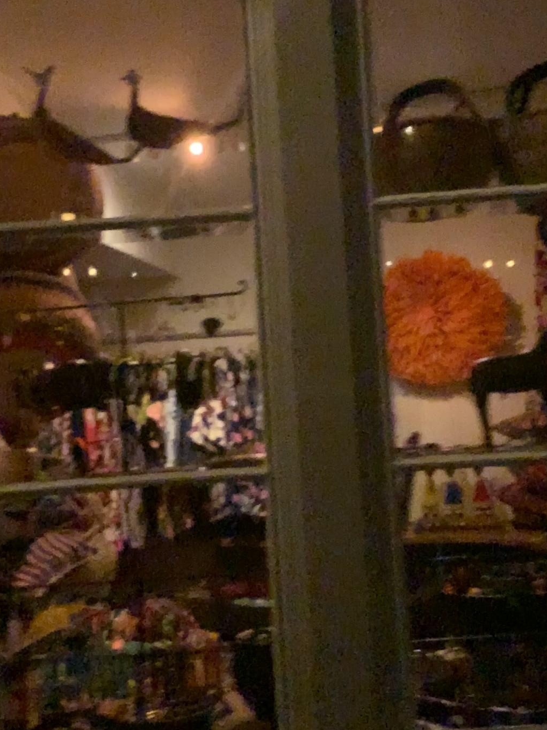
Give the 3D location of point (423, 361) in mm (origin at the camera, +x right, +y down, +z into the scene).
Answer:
(764, -20, 4389)

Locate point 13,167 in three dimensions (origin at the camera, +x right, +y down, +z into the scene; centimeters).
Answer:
(-69, -53, 230)

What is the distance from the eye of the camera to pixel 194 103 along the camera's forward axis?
3034 millimetres

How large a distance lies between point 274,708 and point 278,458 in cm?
50

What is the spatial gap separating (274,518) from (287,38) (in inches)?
33.4

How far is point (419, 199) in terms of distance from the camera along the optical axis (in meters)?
1.59

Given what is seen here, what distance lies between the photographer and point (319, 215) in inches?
59.6

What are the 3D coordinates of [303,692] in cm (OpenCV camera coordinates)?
(5, 56, 149)

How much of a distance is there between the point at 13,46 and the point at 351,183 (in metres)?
1.44

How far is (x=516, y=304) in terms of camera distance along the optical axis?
4086mm

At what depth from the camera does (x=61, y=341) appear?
7.46ft

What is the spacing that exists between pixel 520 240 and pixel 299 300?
267 centimetres

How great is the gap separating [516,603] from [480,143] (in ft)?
3.36

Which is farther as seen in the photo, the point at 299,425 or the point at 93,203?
the point at 93,203

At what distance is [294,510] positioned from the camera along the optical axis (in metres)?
1.50

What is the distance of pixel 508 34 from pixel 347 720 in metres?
1.98

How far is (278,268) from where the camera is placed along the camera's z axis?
4.99 feet

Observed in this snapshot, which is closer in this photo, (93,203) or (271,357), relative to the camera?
(271,357)

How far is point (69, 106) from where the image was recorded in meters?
2.98

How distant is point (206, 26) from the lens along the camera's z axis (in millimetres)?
2499
